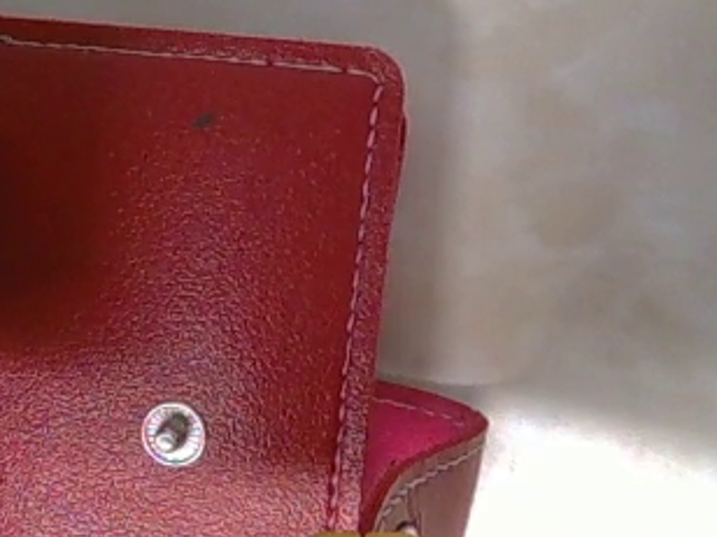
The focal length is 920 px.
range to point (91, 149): 0.116 m.
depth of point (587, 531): 0.133 m.
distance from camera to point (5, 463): 0.126 m.
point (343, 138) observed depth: 0.111 m.
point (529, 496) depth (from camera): 0.133 m.
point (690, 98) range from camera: 0.118 m.
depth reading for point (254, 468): 0.119 m.
